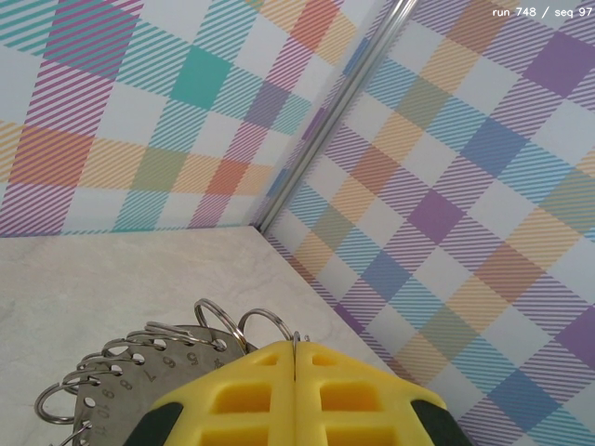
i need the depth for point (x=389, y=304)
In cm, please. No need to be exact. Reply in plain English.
Roughly 84 centimeters from the viewpoint.
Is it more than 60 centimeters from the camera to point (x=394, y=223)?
yes
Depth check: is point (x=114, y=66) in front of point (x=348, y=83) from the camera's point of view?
yes
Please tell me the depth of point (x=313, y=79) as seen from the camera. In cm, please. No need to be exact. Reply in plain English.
I'd estimate 78 centimeters.
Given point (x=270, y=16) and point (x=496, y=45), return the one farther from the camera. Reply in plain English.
Point (x=496, y=45), by depth.
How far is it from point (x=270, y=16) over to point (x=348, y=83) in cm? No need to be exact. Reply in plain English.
30 centimeters
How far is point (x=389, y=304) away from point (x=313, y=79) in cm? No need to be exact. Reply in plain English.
Roughly 53 centimeters in a straight line.
